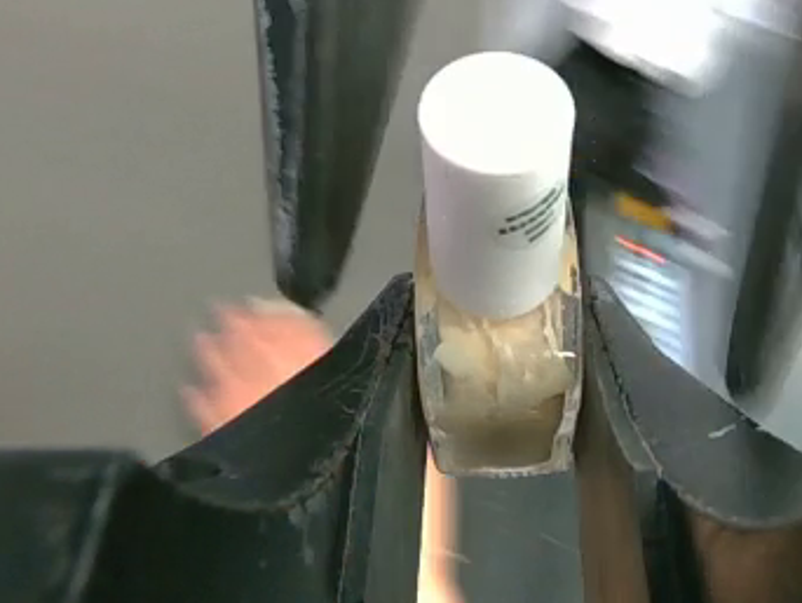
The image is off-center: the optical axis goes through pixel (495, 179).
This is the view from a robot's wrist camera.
Using the camera axes x forward, y left, z up, what are the x, y, z coordinates of the polish bottle in millimetres? Answer: (98, 0, -7)
